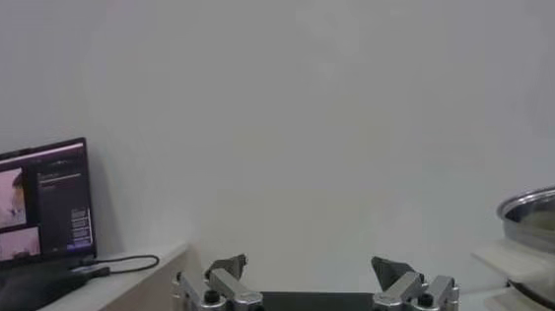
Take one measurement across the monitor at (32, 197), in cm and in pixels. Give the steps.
Physical size ≈ 23.6 cm
Opposite edges: (28, 149), (38, 262)
Size in pixels = √((38 − 28)² + (262 − 149)²) = 113 px
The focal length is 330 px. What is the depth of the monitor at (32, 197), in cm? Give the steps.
Depth = focal length × physical size / size in pixels = 330 × 23.6 / 113 = 68.9 cm
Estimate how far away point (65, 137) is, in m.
0.687
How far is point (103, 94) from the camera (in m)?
0.671
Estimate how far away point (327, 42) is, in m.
0.620
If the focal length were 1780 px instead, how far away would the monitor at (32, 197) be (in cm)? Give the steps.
Depth = focal length × physical size / size in pixels = 1780 × 23.6 / 113 = 371.8 cm
